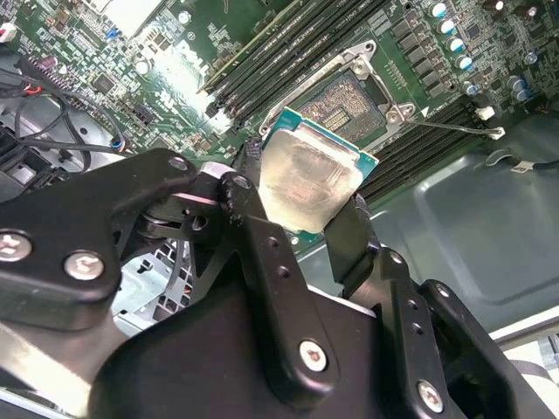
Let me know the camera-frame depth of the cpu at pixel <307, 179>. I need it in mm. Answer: About 141 mm.
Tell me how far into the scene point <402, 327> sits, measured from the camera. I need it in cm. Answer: About 8.3 cm.
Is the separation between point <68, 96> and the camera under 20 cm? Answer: No.
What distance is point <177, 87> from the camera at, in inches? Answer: About 9.9 in.
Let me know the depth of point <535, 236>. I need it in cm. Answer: About 20.2 cm.
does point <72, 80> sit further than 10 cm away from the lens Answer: Yes.
